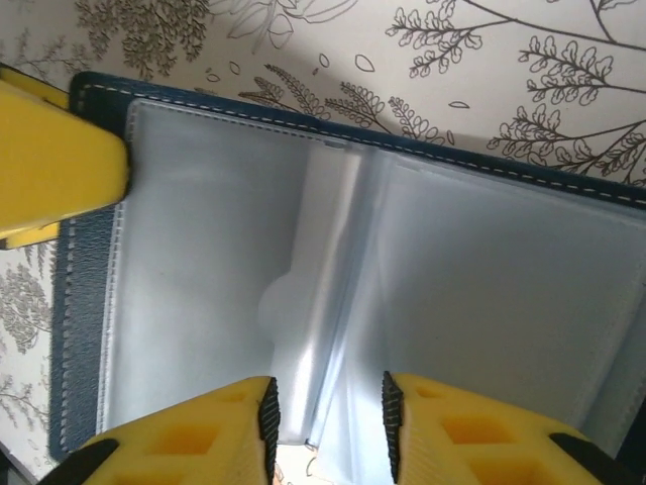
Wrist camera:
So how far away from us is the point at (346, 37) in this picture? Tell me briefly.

Estimated at 11.1 centimetres.

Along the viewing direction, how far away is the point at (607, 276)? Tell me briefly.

Maybe 8.6 centimetres.

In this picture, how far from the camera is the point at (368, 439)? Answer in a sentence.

I'd estimate 12.2 centimetres.

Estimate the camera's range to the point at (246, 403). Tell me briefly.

7.5 centimetres from the camera.

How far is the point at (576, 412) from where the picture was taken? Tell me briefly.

Estimated at 9.2 centimetres.

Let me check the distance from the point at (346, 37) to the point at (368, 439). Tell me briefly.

Around 12.0 centimetres.

